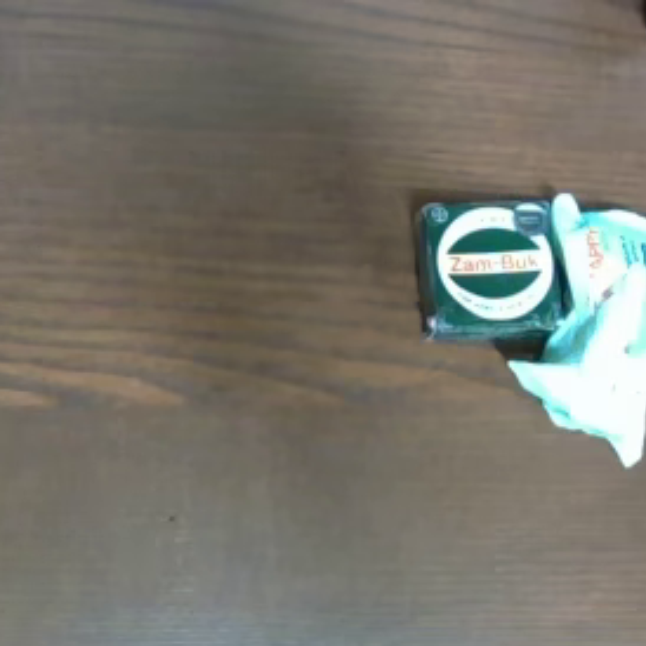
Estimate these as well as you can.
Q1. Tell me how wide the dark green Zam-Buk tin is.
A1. approximately 6.5 centimetres

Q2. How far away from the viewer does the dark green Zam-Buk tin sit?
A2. approximately 36.1 centimetres

